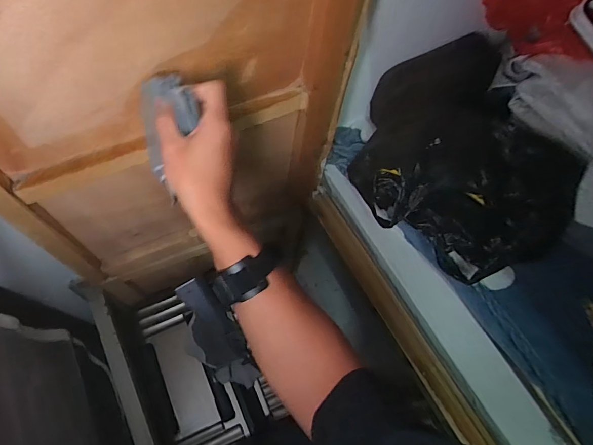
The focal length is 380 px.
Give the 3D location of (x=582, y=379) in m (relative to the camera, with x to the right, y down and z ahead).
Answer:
(0.366, 0.203, 0.531)

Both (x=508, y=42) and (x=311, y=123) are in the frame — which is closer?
(x=311, y=123)

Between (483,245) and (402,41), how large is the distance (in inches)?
12.79

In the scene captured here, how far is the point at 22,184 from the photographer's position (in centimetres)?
37.2

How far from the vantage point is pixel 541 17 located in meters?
0.597

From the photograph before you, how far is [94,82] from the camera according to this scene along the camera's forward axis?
0.329 meters

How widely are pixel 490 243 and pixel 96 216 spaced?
550 mm

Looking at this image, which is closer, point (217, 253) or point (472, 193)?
point (217, 253)

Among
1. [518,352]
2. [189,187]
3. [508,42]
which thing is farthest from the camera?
[508,42]

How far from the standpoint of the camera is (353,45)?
1.492ft

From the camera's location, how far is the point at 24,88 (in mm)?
301

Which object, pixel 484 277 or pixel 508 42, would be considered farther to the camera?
pixel 508 42

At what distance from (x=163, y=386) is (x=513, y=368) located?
23.47 inches

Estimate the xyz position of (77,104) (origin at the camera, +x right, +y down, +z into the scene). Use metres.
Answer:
(-0.208, -0.112, 0.338)

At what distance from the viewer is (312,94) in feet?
1.500

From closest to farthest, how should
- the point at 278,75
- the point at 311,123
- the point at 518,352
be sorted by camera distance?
1. the point at 278,75
2. the point at 311,123
3. the point at 518,352

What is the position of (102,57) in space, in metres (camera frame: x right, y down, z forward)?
(-0.170, -0.144, 0.314)

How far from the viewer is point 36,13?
259mm

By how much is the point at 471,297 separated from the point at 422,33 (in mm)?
405

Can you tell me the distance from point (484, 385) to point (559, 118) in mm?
392

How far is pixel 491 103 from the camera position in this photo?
0.647m

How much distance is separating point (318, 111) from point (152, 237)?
33.3 cm

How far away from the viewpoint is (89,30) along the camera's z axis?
28.9 cm
